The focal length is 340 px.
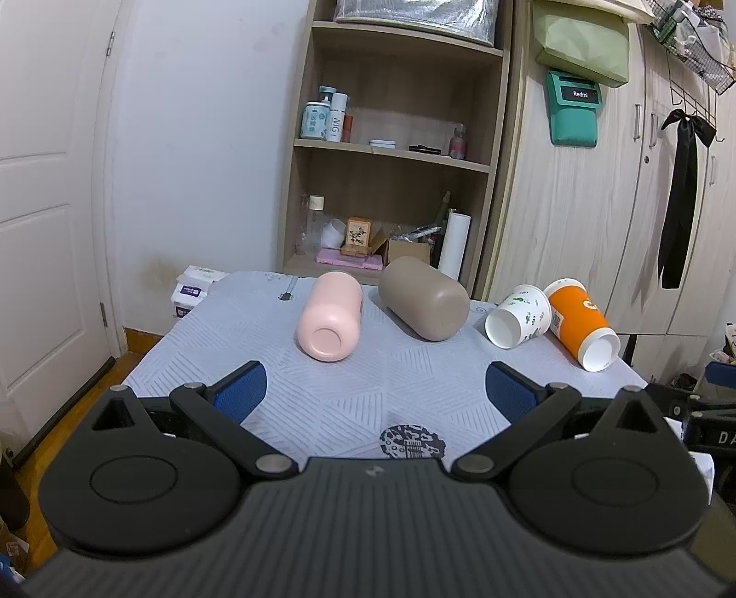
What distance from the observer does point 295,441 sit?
0.734 ft

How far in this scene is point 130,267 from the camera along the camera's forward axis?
3.928 feet

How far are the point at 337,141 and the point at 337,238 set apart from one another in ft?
0.984

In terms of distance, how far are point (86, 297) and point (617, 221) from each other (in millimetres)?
1842

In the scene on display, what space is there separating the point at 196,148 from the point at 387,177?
0.703 metres

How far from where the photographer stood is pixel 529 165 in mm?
689

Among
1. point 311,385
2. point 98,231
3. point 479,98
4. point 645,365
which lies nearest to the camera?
point 311,385

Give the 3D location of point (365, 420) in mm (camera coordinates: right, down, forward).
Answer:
(-6, 107, 259)

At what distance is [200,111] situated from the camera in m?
1.009

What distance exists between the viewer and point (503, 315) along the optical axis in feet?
1.305

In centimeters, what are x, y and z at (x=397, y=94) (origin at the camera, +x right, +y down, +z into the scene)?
(7.8, -59.1, 94.6)

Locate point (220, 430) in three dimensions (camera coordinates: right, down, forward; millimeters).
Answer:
(-35, 34, 70)

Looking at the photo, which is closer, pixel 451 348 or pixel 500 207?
pixel 451 348

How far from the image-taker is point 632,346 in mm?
864

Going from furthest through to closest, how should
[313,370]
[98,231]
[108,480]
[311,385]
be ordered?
[98,231], [313,370], [311,385], [108,480]

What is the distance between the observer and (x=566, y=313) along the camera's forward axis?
1.369 feet

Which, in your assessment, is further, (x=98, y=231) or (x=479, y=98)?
(x=98, y=231)

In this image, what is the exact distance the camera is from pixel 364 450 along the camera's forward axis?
0.747 feet

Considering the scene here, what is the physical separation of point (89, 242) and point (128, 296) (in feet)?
1.046

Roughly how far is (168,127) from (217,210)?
1.292 feet

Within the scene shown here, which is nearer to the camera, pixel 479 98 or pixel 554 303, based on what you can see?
pixel 554 303

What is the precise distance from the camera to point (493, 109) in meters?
0.734

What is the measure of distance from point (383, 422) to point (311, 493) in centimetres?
22.1
